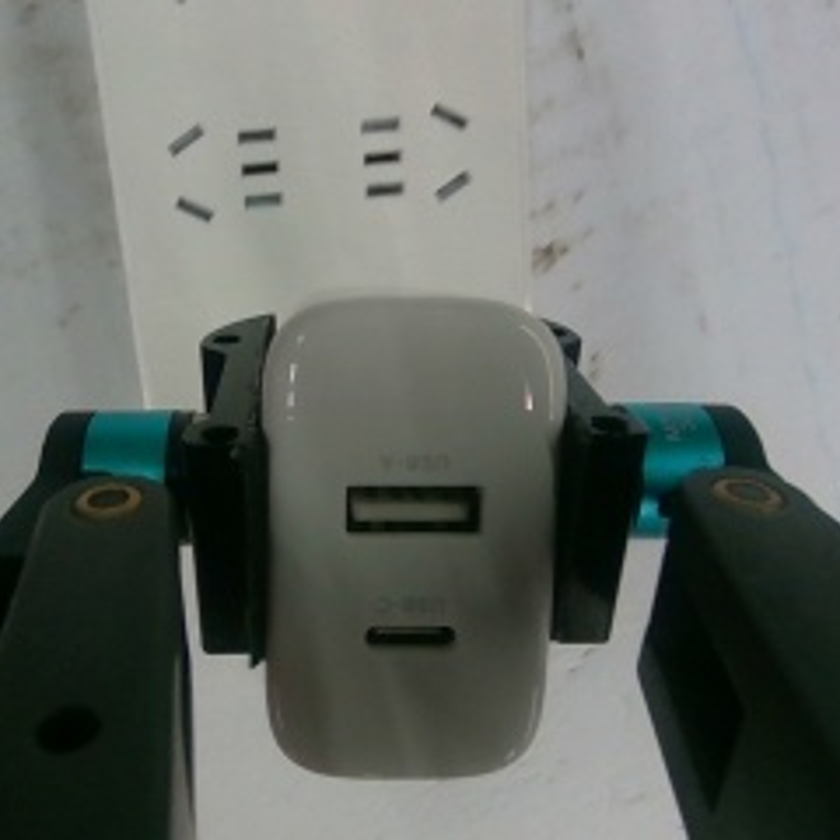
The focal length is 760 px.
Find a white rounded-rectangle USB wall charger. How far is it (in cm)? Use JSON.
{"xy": [411, 414], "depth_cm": 8.9}
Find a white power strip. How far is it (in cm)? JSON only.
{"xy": [320, 117], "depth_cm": 15.2}
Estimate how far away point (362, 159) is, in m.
0.154
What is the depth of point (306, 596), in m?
0.093
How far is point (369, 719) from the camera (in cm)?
9.6
